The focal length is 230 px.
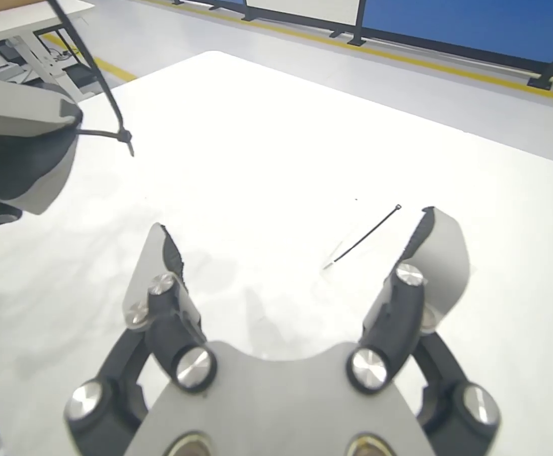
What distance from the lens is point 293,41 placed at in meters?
1.86

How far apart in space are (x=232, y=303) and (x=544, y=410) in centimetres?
26.0

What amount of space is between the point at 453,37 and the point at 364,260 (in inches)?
85.09

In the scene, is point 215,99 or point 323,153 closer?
point 323,153

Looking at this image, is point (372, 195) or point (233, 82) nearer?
point (372, 195)

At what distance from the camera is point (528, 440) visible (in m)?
0.15

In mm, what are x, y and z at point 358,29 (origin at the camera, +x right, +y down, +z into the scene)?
(715, -1712, 1710)

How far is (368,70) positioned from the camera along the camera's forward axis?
1522 mm

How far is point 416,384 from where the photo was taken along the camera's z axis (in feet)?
0.59

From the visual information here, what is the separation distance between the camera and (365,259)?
0.764ft

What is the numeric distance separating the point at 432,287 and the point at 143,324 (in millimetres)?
98

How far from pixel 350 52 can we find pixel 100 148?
206.4 centimetres

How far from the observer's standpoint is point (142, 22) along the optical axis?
93.28 inches

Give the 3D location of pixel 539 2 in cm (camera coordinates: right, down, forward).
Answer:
(150.1, -128.6, 99.2)

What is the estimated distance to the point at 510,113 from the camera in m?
1.07

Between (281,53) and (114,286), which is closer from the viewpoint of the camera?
(114,286)

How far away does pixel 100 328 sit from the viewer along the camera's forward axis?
0.24 m

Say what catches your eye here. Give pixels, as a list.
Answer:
- black zip tie (123,134)
